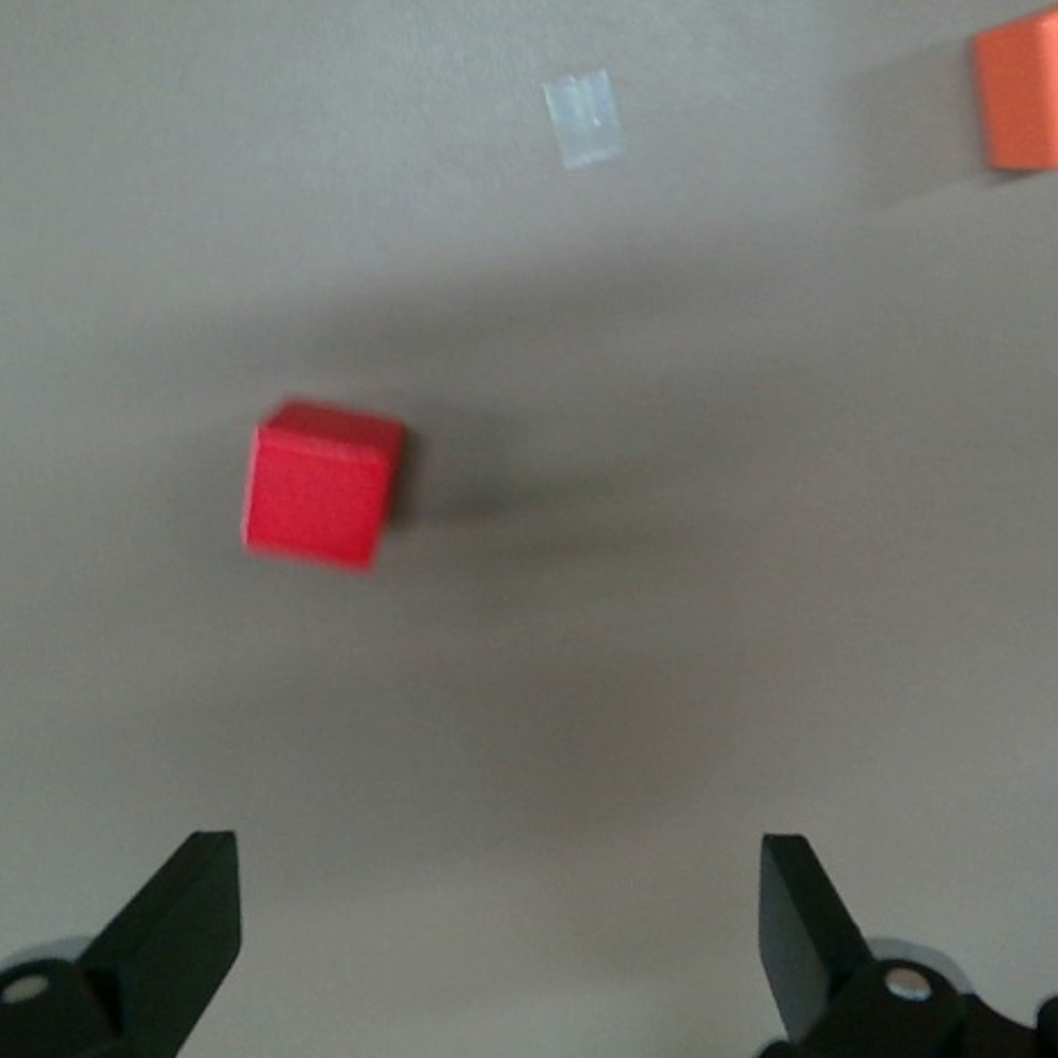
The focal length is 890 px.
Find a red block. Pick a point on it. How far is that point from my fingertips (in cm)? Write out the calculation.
Where the fingertips would meet: pixel (502, 854), depth ≈ 16.4 cm
Red block: pixel (325, 462), depth ≈ 32.3 cm
Forward = object depth − fingertip depth = 32.3 − 16.4 = 15.9 cm
Right of the fingertips ≈ -7.4 cm
Down from the fingertips ≈ -8.3 cm
Distance = √(forward² + right² + down²) = √(15.9² + (-7.4)² + (-8.3)²) = 19.4 cm
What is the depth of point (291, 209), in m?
0.338
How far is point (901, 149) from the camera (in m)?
0.341
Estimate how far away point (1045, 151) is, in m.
0.306
